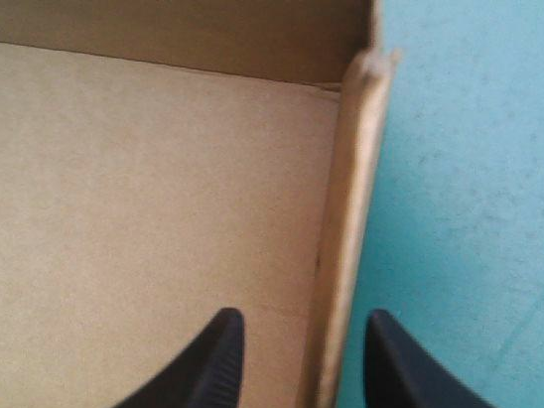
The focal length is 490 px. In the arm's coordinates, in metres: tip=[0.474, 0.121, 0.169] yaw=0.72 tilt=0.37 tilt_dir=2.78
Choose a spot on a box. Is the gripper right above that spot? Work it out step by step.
Box: pixel (178, 148)
Spot straight below the gripper: (334, 285)
Offset right in the image ~ -0.067 m
Offset up in the image ~ 0.057 m
Image right, in the arm's axes = (cos(yaw), sin(yaw)) = (cos(0.72), sin(0.72)) = (0.752, 0.659)
Image up, in the arm's axes = (-sin(yaw), cos(yaw)) = (-0.659, 0.752)
Move = offset right * image right + offset up * image up = -0.067 * (0.752, 0.659) + 0.057 * (-0.659, 0.752) = (-0.088, -0.001) m
Goal = tip + move = (0.474, 0.121) + (-0.088, -0.001) = (0.386, 0.120) m
Distance to move = sqrt((-0.088)**2 + (-0.001)**2) = 0.088 m
Lined up (within 0.02 m)? 0.088 >= 0.02, so no
